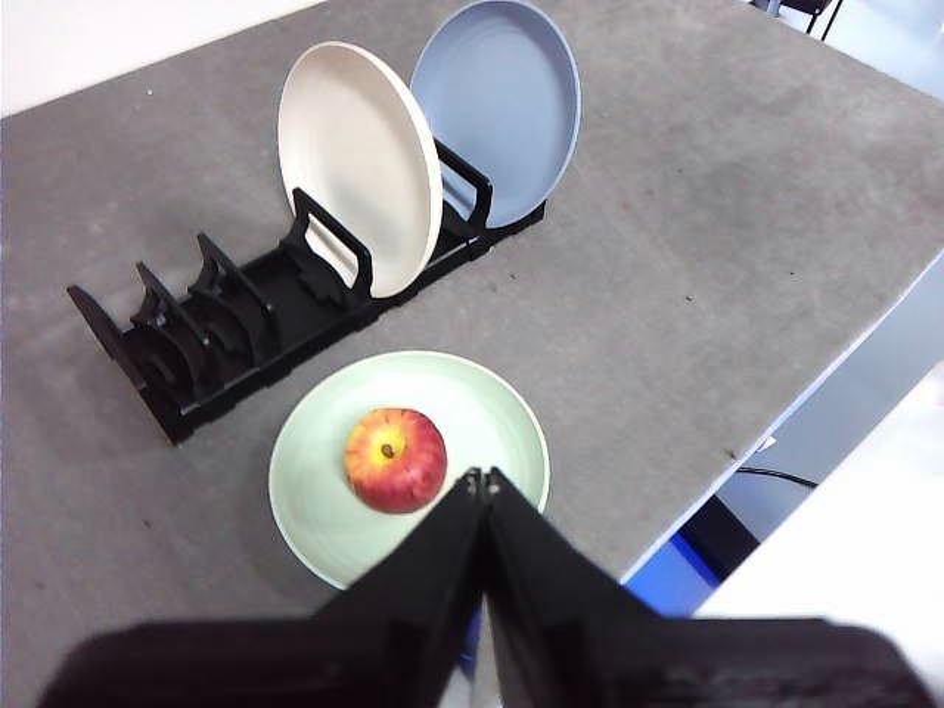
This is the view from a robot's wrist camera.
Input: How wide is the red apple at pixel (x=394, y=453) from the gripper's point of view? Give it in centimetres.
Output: 7.0 cm
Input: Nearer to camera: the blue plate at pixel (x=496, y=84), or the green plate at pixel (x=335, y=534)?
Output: the green plate
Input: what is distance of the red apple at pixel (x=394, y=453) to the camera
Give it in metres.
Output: 0.455 m
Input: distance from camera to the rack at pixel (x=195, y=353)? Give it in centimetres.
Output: 53.3 cm
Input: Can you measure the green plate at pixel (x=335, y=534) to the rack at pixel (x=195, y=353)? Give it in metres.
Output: 0.187 m
